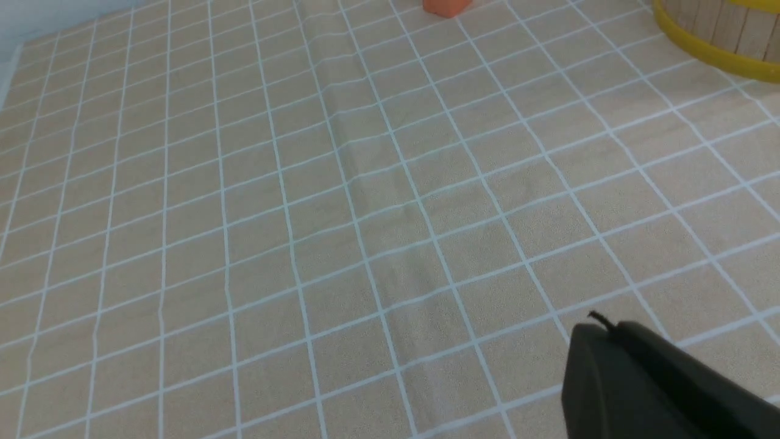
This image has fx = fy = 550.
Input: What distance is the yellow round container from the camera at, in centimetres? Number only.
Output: 37.7
